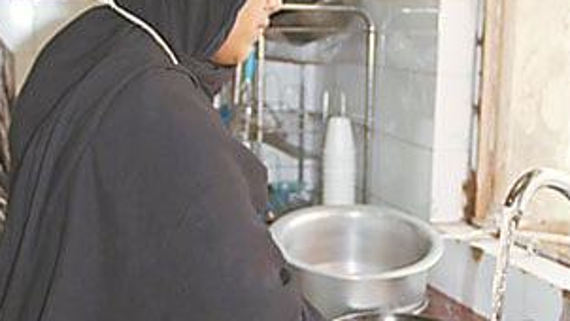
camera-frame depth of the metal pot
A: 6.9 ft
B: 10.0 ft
B

